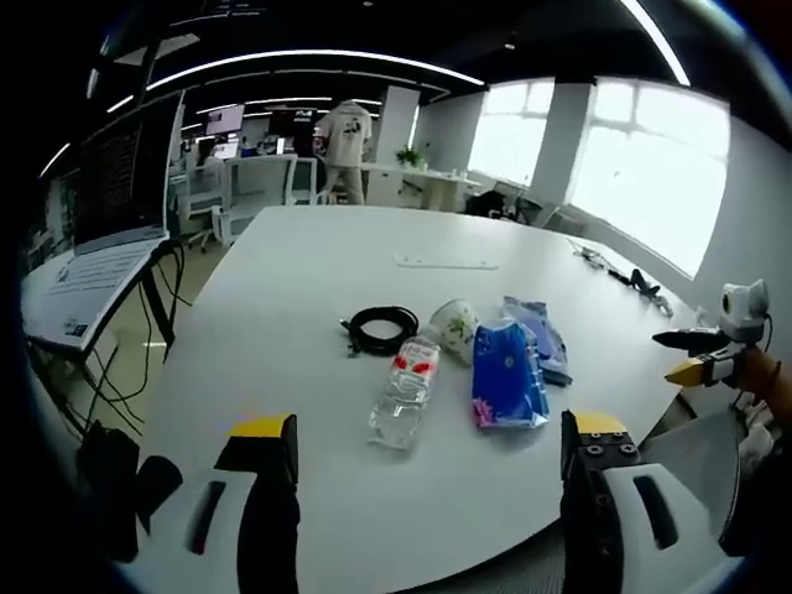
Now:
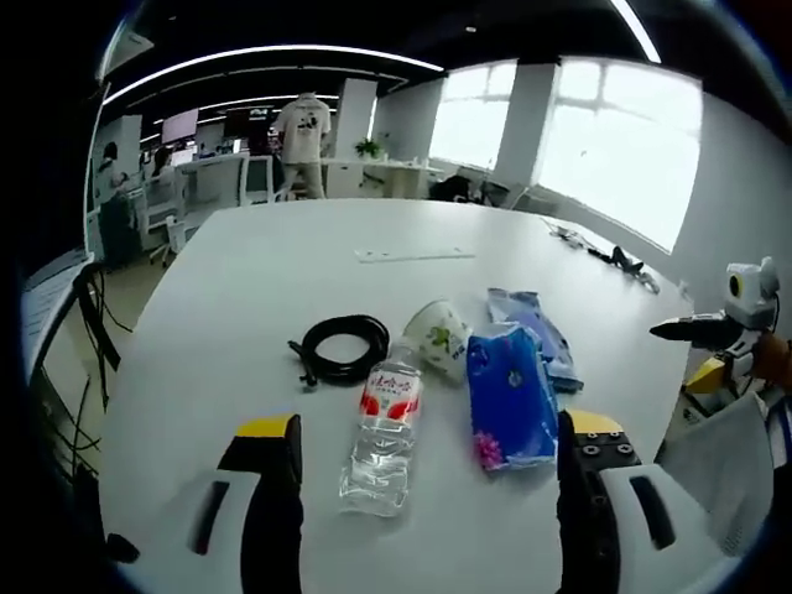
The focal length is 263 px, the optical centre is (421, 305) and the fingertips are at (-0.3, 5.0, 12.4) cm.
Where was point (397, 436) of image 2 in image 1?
[416, 391]
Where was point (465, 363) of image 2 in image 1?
[473, 346]
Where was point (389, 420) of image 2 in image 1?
[413, 373]
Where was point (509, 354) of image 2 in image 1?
[506, 343]
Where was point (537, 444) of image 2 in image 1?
[521, 411]
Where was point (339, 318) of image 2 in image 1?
[380, 308]
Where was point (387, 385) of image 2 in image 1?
[414, 351]
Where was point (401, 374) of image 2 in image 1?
[425, 346]
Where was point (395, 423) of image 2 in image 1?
[417, 376]
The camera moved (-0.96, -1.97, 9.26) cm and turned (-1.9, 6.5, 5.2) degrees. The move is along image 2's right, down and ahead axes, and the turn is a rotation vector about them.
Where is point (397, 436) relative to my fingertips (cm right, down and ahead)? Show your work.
In image 1: (416, 391)
Lens distortion: too large to triangulate
Depth ≈ 17.1 cm
Right of the camera ≈ -1.7 cm
Down from the camera ≈ 9.3 cm
Offset = (right, down, depth) - fingertips = (-1.7, 9.3, 17.1) - (-0.3, 5.0, 12.4) = (-1.4, 4.3, 4.7) cm
Between the fingers? no
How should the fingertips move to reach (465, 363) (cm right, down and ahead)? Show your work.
In image 1: (473, 346)
Lens distortion: small
Without the rotation = (473, 346) rotated by (1.9, -6.5, -5.2) degrees = (445, 333)
Parallax in y = 333 - 363 = -30 px
Pixels from centre = 333 - 305 = 28 px
Depth = (focal length * move down - pixels from centre * move ahead) / parallax = (263 * (-1.97) - 28 * 9.26) / (-30) = (-518.11 - 259.28) / (-30) = -777.39 / (-30) = 25.9 cm
Right of the camera ≈ 4.5 cm
Down from the camera ≈ 5.8 cm
Offset = (right, down, depth) - fingertips = (4.5, 5.8, 25.9) - (-0.3, 5.0, 12.4) = (4.8, 0.8, 13.5) cm
Between the fingers? no
